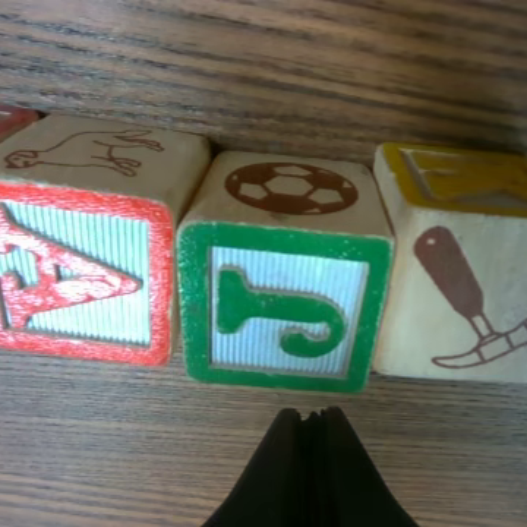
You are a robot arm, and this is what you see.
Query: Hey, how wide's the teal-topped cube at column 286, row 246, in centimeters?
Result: I'd estimate 2.9 centimeters.
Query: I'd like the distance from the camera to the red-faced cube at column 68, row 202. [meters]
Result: Roughly 0.061 meters.
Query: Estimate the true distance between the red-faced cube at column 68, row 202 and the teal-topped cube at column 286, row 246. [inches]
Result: My estimate is 1.1 inches.
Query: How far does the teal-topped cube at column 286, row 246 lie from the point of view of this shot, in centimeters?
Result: 6.4 centimeters from the camera.
